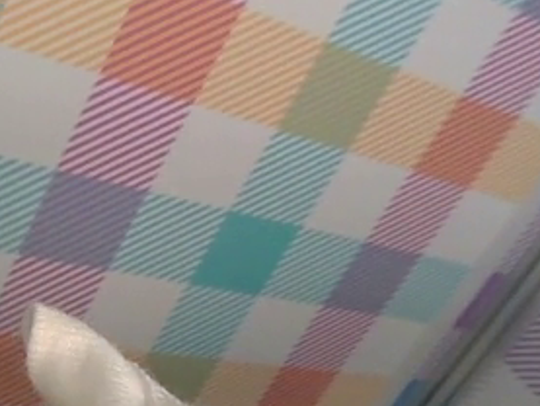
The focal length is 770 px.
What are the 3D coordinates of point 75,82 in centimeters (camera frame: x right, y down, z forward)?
(-14.6, -9.0, 56.1)

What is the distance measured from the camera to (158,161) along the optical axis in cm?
63.7

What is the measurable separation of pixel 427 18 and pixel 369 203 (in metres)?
0.193

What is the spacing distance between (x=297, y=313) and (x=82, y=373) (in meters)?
0.751

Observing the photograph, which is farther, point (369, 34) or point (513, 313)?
point (513, 313)

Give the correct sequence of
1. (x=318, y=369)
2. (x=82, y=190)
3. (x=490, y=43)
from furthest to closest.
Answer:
(x=318, y=369) > (x=490, y=43) > (x=82, y=190)

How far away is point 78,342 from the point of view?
89 millimetres

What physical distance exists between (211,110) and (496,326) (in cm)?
50.8

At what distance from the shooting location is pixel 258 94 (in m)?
0.645

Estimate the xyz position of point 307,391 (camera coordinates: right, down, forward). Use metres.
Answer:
(0.041, 0.220, 0.920)

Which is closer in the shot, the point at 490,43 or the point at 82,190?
the point at 82,190

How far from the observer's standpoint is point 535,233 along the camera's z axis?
0.933 m

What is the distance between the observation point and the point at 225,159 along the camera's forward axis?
668 mm

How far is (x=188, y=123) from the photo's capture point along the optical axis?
630 millimetres

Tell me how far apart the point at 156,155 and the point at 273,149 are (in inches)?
4.38

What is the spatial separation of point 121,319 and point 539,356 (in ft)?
1.668

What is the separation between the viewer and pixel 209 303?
76.2 cm

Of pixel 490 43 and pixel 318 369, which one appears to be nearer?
pixel 490 43

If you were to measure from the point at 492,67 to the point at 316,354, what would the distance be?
361mm

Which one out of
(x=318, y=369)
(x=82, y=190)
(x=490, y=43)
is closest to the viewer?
(x=82, y=190)

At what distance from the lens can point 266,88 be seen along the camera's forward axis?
646 millimetres

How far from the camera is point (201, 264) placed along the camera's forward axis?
72.8cm

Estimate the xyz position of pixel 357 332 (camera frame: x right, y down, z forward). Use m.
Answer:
(0.096, 0.146, 0.898)
